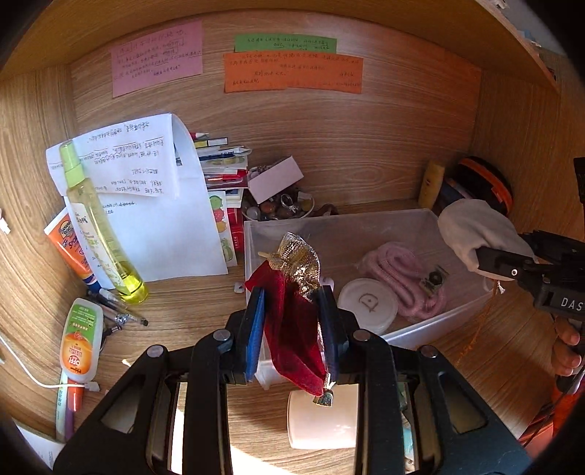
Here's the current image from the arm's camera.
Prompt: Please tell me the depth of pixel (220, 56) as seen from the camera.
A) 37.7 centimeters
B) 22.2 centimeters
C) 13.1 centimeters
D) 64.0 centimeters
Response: B

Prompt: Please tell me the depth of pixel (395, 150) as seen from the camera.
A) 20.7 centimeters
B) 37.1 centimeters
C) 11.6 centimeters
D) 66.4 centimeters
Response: B

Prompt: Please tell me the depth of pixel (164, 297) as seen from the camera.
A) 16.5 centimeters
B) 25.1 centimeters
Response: B

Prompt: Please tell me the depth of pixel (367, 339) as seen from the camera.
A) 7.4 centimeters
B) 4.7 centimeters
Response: A

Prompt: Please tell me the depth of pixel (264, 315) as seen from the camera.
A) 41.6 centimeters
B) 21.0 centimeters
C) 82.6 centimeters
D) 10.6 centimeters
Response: D

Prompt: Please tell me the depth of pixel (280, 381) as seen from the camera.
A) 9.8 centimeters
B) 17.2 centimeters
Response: B

